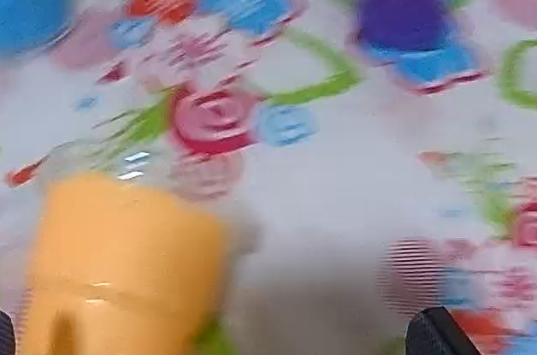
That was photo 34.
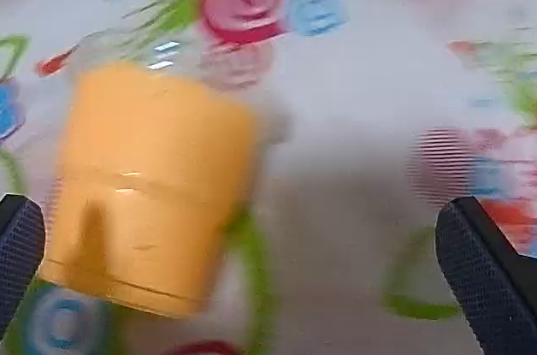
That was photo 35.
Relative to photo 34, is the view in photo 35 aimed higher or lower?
lower
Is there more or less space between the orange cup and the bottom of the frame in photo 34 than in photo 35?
less
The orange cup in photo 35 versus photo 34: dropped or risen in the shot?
risen
